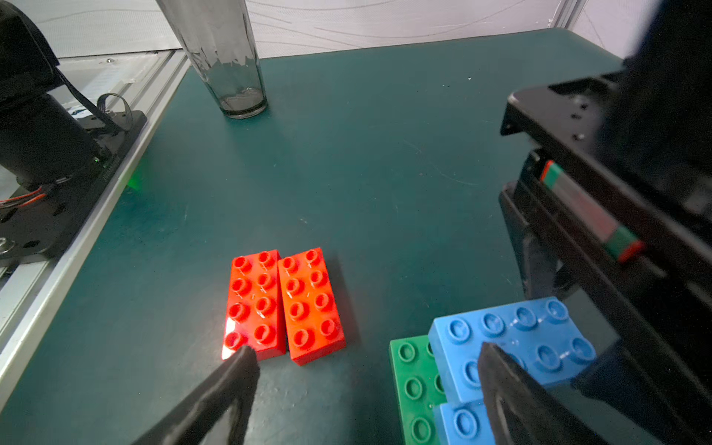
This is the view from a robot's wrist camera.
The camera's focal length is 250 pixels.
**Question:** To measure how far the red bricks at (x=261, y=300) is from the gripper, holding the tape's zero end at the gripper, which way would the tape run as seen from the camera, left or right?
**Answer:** left

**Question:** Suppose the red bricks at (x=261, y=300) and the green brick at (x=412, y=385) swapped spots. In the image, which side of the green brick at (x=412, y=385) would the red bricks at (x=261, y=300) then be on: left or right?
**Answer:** right

